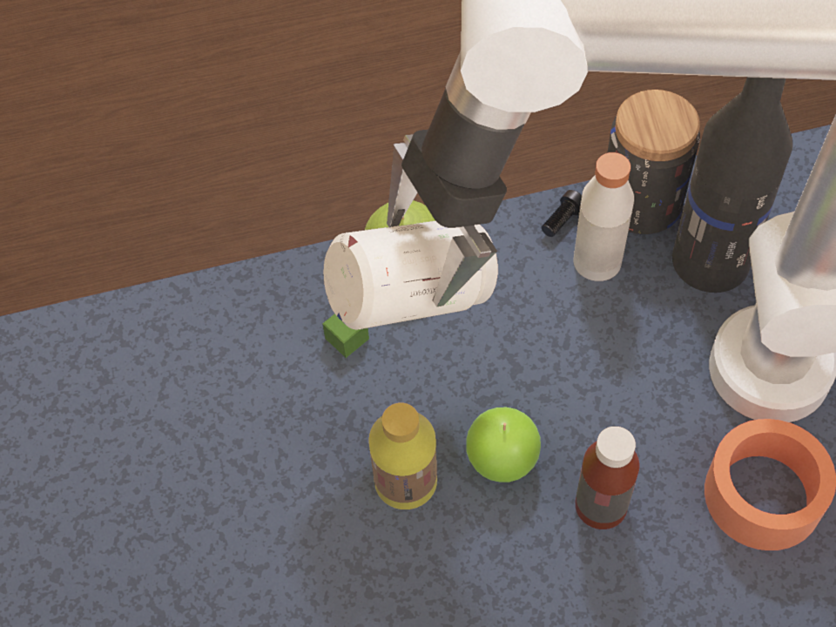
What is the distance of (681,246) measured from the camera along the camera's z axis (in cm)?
120.4

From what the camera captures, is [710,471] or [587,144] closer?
[710,471]

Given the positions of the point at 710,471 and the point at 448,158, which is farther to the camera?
the point at 710,471

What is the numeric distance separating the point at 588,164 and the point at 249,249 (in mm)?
616

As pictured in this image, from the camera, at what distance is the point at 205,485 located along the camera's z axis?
3.721 ft

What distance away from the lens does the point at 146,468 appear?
1145 millimetres

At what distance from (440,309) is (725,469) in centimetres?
28.1

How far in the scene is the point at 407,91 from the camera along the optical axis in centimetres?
234.9

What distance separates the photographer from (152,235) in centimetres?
219.5

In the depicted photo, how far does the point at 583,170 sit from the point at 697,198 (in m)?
1.121

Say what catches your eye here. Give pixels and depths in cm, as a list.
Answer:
- bottle (604, 219): 114.9 cm

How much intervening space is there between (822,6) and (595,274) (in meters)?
0.473

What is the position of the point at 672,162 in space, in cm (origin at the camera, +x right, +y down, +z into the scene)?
(23.4, -13.9, 116.6)

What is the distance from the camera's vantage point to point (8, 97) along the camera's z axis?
2.368 m

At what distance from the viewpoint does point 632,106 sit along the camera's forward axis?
1180 mm

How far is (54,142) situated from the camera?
230.9 centimetres

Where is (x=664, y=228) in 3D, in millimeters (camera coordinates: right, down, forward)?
(243, -84, 1255)

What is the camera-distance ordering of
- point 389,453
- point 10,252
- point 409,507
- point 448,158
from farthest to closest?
point 10,252 > point 409,507 > point 389,453 > point 448,158
